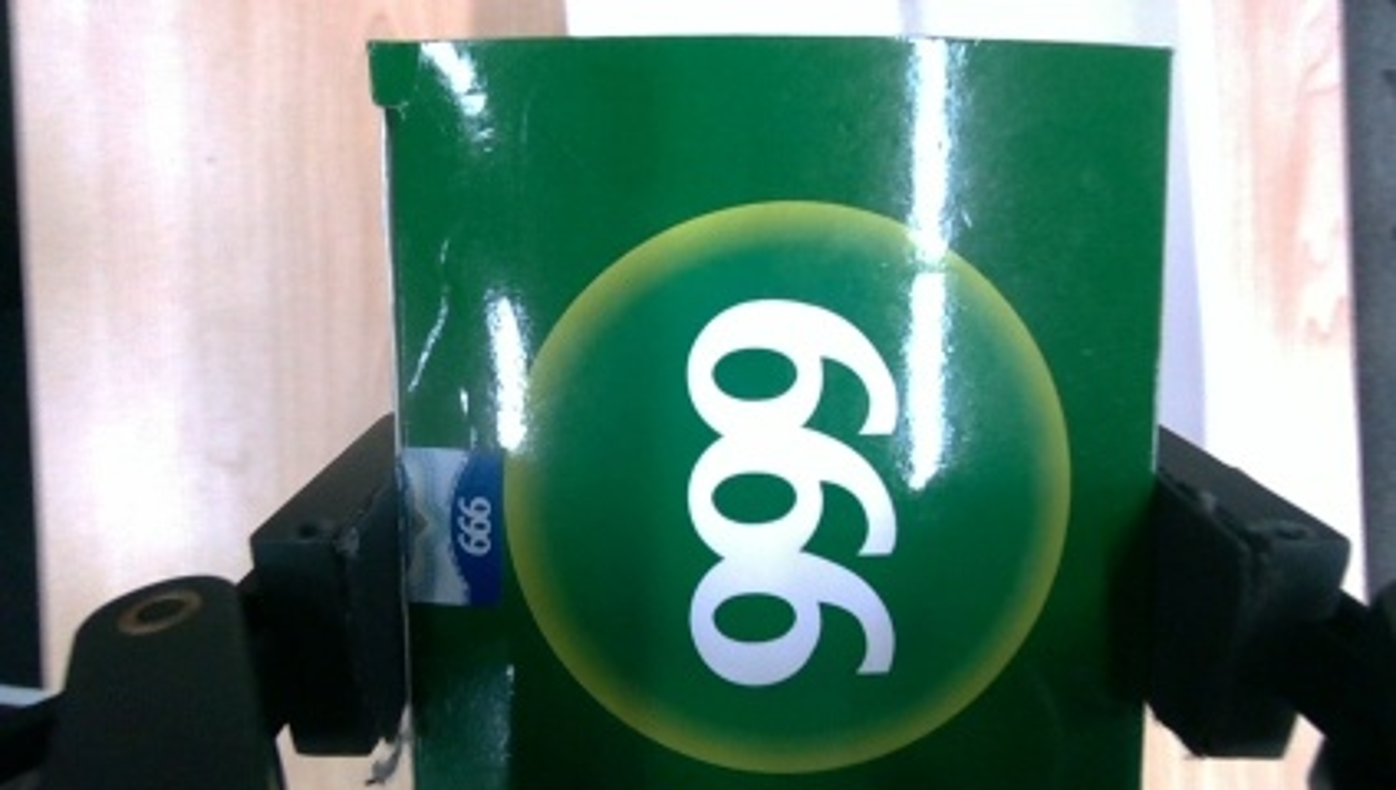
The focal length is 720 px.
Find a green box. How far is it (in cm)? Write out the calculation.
Position in the image: (778, 255)
Endpoints: (401, 410), (1152, 414)
Size in pixels = sqrt((1152 - 401)^2 + (414 - 410)^2) = 751 px
Real size: about 7.7 cm
Depth = focal length * real size / size in pixels = 720 * 7.7 / 751 = 7.4 cm
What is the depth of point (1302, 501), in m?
0.361
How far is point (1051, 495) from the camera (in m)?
0.074
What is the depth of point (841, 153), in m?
0.069
